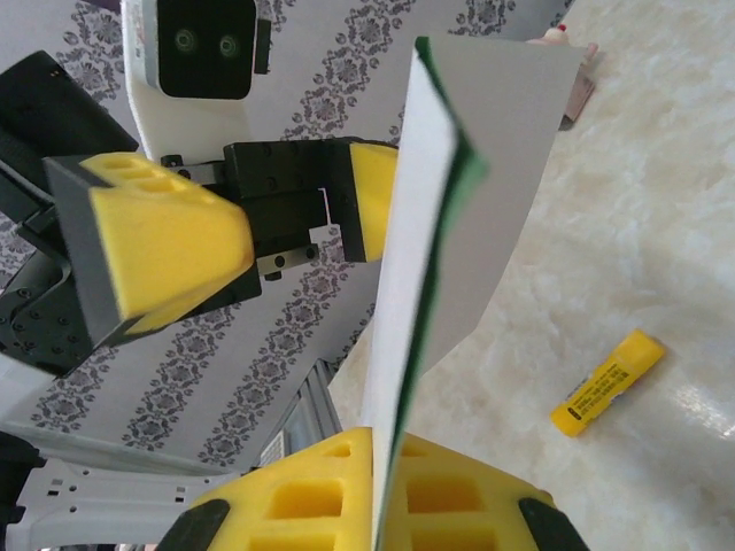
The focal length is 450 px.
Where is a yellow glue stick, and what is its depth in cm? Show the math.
Location: (636, 355)
Endpoints: (560, 430), (652, 339)
Size in the image = √((652 − 560)² + (430 − 339)²) = 129 px
Actual size ≈ 9.6 cm
Depth = focal length × actual size / size in the image = 450 × 9.6 / 129 = 33.5 cm
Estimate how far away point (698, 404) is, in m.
0.30
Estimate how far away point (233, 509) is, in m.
0.06
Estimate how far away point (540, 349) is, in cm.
42.2
